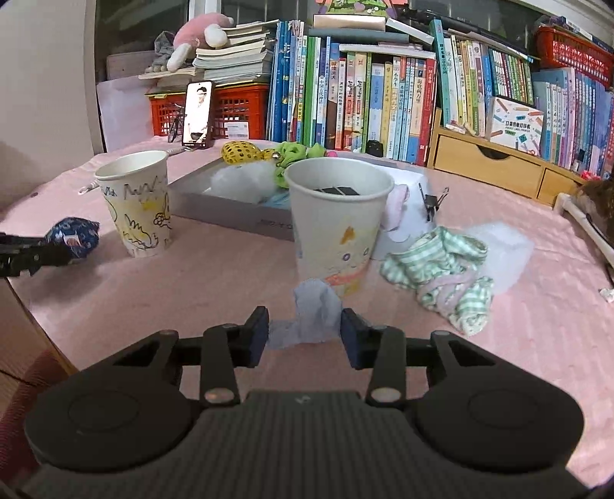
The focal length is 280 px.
The surface at <153, 304> and the surface at <307, 154>: which of them is farther from the lens?
Answer: surface at <307, 154>
The surface at <459, 260> and the surface at <127, 356>: which of them is farther from the lens?
Answer: surface at <459, 260>
The surface at <383, 72> and the surface at <521, 321>: which of them is farther from the lens?
Answer: surface at <383, 72>
Please report the distance between the lens and the surface at <198, 280>. Measure in cm. Leave out the unit.
Answer: 22.4
